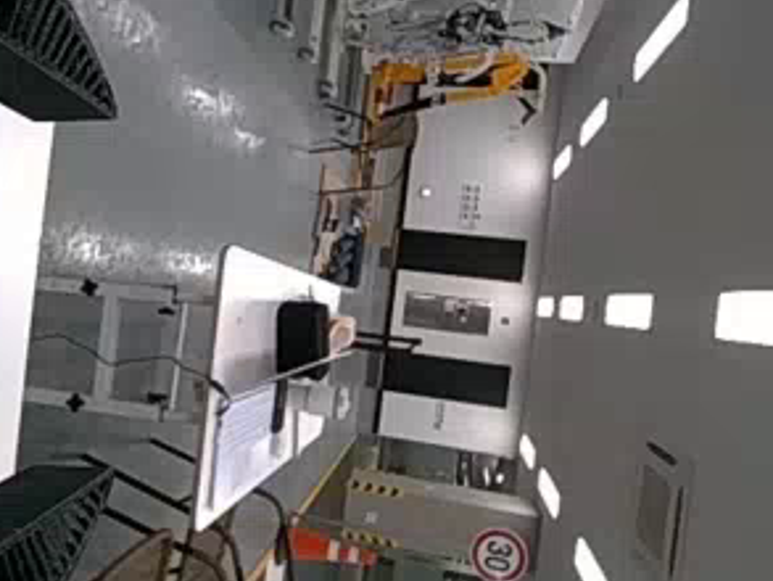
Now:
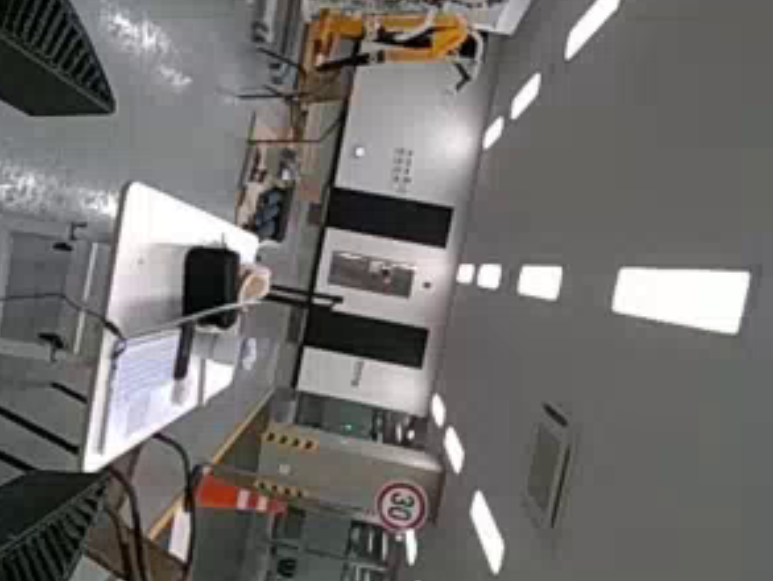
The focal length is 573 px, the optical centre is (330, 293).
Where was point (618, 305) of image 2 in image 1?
[722, 331]
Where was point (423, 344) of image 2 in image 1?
[506, 382]
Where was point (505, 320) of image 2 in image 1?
[593, 354]
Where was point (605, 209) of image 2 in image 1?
[695, 232]
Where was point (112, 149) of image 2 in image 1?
[197, 212]
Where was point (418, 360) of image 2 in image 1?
[501, 399]
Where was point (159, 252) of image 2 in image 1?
[254, 309]
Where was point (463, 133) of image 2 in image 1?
[530, 165]
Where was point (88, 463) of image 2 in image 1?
[199, 521]
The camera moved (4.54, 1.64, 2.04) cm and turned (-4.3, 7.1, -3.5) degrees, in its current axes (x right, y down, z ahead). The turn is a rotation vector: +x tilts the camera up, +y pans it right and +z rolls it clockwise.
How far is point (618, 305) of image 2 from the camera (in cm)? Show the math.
Same point in image 1: (722, 331)
Lens distortion: small
With the camera's turn undone = (722, 331) rotated by (4.3, -7.1, 3.5) degrees = (623, 307)
Shift in x = 623 - 618 = 5 px, too small to triangulate
Estimated depth ≈ 352.3 cm
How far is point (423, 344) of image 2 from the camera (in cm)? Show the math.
Same point in image 1: (506, 382)
Lens distortion: small
With the camera's turn undone = (506, 382) rotated by (4.3, -7.1, 3.5) degrees = (425, 344)
Shift in x = 425 - 423 = 2 px, too small to triangulate
Estimated depth ≈ 947.7 cm
